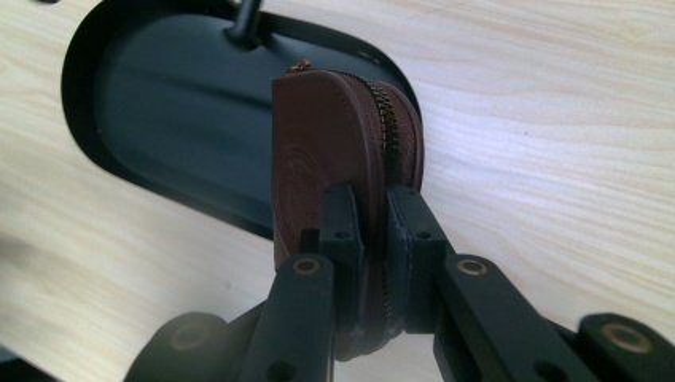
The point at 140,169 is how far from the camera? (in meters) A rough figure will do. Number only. 0.30
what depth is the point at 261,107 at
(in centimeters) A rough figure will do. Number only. 27
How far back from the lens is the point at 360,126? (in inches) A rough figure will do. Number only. 4
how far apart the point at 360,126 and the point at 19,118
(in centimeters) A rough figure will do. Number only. 38
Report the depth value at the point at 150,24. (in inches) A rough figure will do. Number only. 12
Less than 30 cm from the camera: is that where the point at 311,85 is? Yep.
